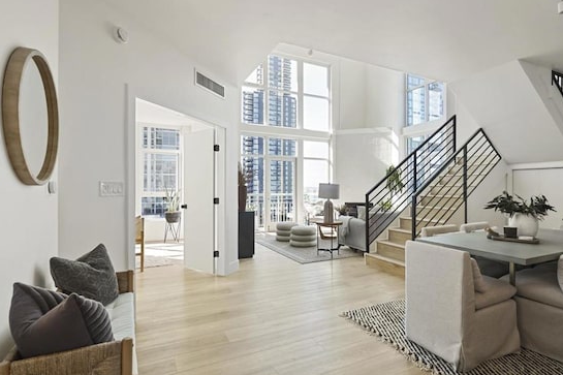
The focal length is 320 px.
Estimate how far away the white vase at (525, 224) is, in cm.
292.4
